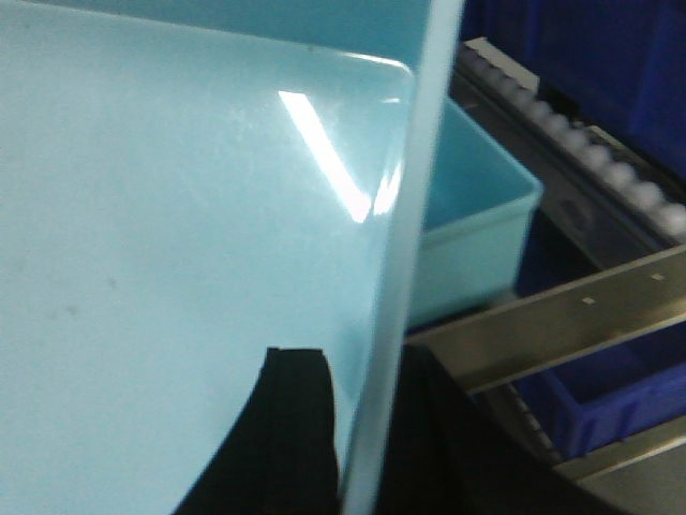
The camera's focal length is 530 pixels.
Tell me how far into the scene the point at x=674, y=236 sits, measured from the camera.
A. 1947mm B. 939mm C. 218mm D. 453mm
D
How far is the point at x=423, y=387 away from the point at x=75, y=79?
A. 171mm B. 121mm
A
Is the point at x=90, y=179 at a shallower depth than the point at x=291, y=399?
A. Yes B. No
B
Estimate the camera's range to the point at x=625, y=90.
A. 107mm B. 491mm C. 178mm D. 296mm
B
